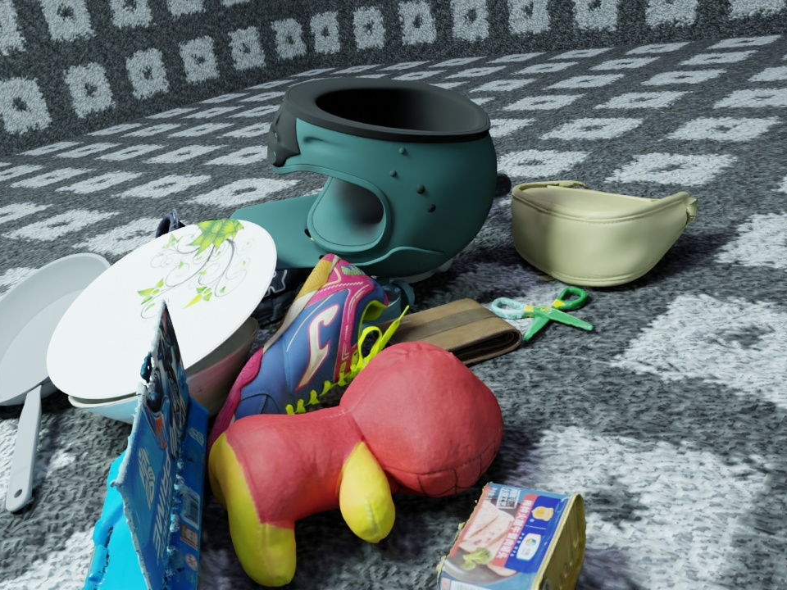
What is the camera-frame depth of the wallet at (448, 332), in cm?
73.4
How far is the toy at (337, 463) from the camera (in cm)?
53.3
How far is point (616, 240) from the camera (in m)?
0.842
